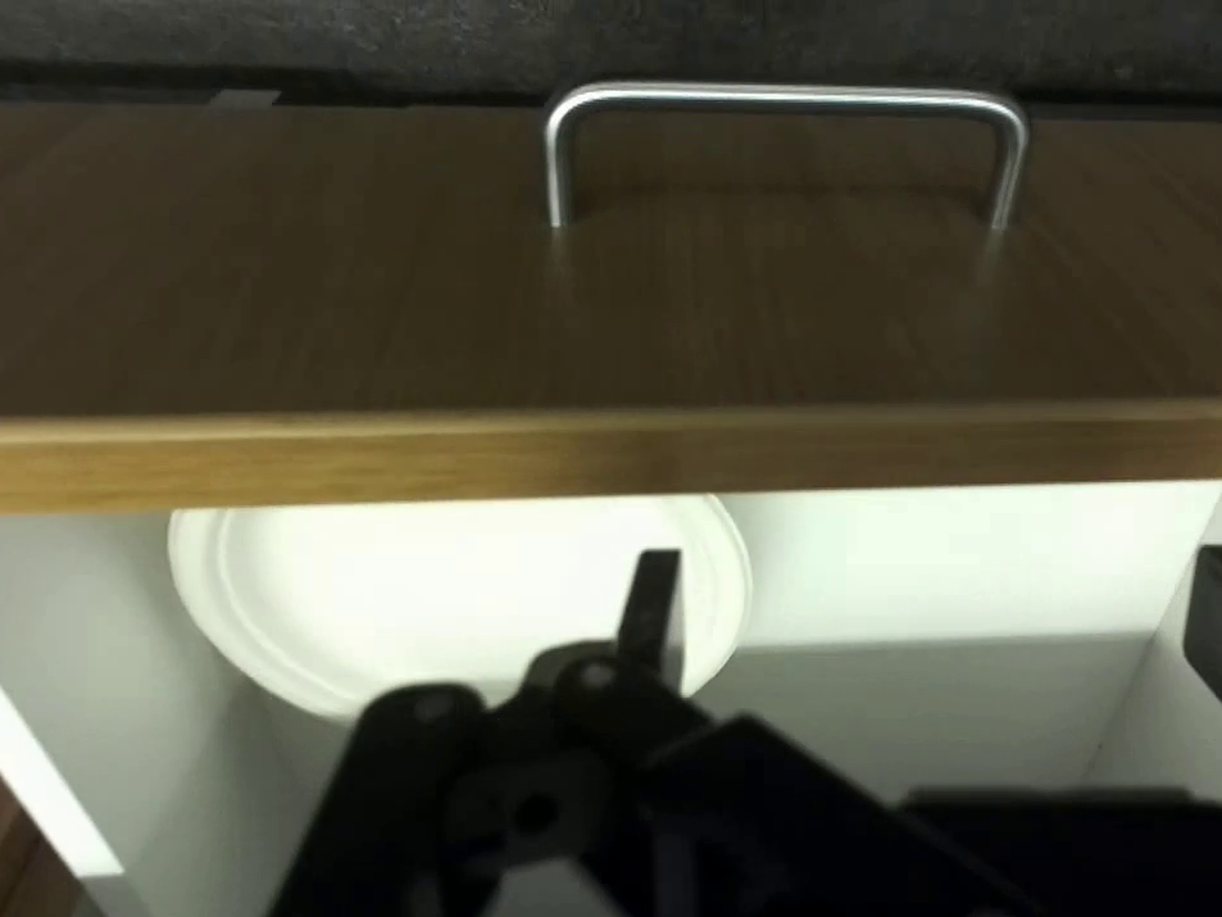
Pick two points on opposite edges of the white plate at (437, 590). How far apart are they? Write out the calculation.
True size ≈ 18.0 cm
Edges: (193, 616), (746, 600)
Size in pixels = √((746 − 193)² + (616 − 600)²) = 553 px
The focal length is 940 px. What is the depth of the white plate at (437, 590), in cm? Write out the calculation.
Depth = focal length × true size / size in pixels = 940 × 18.0 / 553 = 30.6 cm
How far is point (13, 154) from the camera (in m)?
0.223
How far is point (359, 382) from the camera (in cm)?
16.0
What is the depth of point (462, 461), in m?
0.157
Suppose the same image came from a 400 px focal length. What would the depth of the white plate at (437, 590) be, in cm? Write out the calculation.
Depth = focal length × true size / size in pixels = 400 × 18.0 / 553 = 13.0 cm
